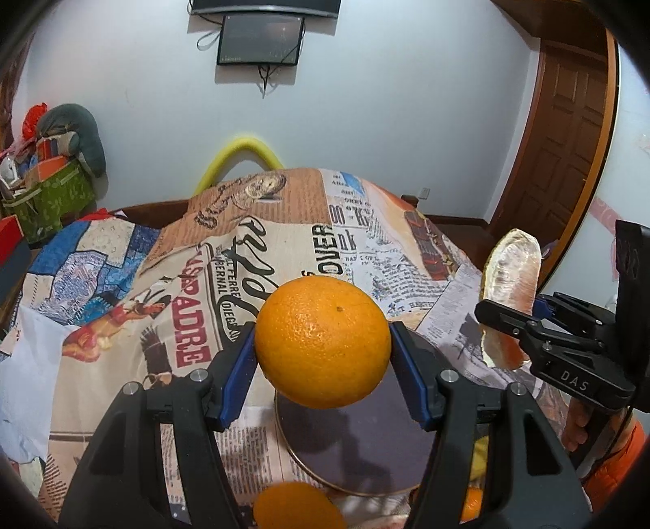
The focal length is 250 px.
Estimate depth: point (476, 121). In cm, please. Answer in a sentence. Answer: That's 139.2 cm.
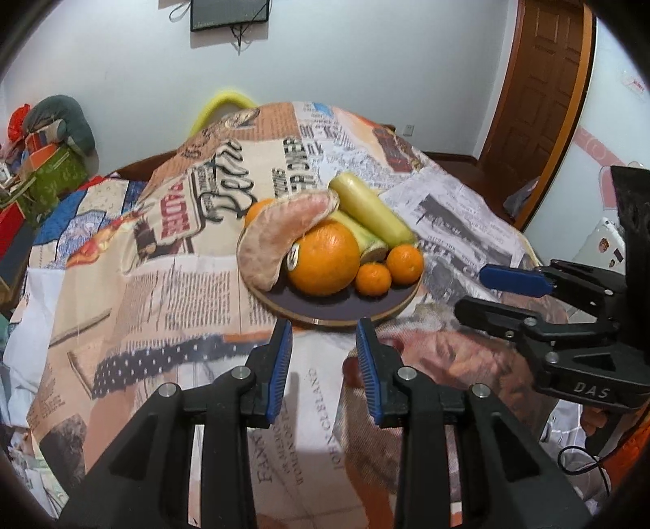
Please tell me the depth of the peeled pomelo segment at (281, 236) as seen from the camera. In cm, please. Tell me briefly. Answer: About 19.7 cm.
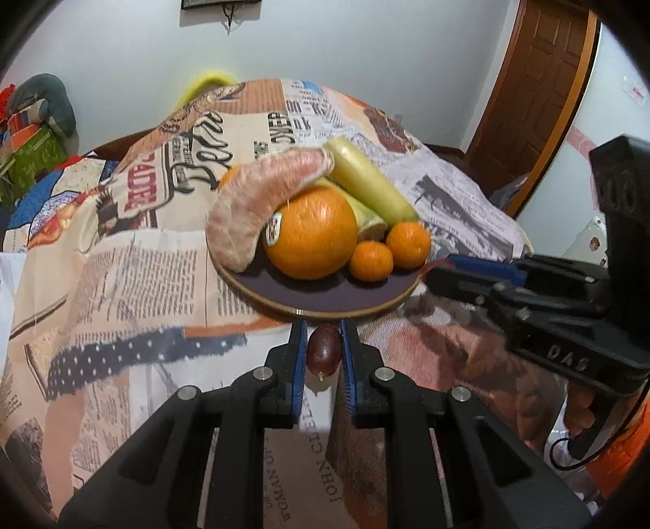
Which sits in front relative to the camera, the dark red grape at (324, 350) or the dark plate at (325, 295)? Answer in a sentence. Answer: The dark red grape is nearer.
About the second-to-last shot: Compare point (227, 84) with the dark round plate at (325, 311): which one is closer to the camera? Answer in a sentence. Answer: The dark round plate at (325, 311) is closer to the camera.
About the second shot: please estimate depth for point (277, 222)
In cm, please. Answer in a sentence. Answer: The camera is 19.5 cm from point (277, 222).
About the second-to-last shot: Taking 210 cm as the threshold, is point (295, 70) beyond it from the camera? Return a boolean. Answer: False
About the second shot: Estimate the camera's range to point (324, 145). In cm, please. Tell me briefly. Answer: 48.9 cm, roughly.
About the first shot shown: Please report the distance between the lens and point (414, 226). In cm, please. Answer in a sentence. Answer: I'd say 54.7 cm.
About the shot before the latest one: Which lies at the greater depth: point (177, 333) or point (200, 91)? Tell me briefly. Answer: Probably point (200, 91).
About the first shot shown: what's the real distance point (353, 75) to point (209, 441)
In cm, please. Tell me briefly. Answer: About 148.6 cm, straight-line.
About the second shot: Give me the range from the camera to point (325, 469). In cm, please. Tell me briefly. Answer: Somewhere near 11.9 cm.
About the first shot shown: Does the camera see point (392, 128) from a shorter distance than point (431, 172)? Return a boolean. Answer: True
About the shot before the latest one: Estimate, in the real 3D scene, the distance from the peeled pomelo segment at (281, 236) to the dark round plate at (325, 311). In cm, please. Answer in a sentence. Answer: The distance is about 7.3 cm.
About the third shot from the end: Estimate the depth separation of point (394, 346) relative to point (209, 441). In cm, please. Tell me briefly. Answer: Close to 5.6 cm.
